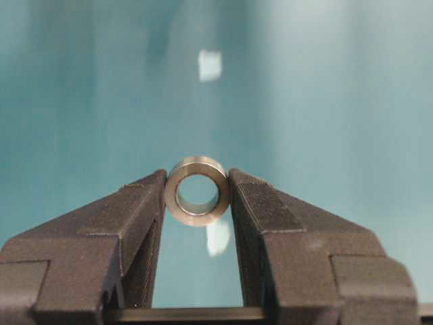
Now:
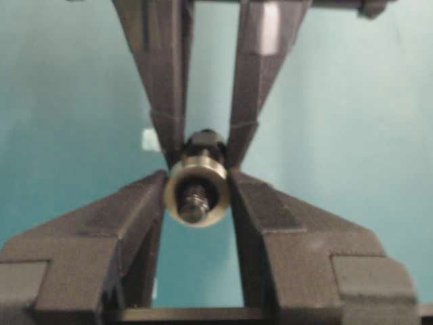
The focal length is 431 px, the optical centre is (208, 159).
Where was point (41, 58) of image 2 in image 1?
out of view
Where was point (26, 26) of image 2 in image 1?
out of view
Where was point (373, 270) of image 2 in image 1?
on the gripper
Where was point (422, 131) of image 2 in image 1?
out of view
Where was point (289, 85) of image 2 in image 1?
out of view
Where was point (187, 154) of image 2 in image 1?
moved
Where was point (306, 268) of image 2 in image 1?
on the gripper
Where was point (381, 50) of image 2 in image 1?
out of view
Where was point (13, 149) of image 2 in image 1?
out of view
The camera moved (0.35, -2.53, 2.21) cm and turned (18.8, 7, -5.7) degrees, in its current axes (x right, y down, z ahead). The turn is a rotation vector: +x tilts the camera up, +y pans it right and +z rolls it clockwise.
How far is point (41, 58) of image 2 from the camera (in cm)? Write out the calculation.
Match in image 1: out of view, so can't triangulate
Estimated depth ≈ 25.8 cm
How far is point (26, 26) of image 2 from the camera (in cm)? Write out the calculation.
Match in image 1: out of view, so can't triangulate
Estimated depth ≈ 26.7 cm
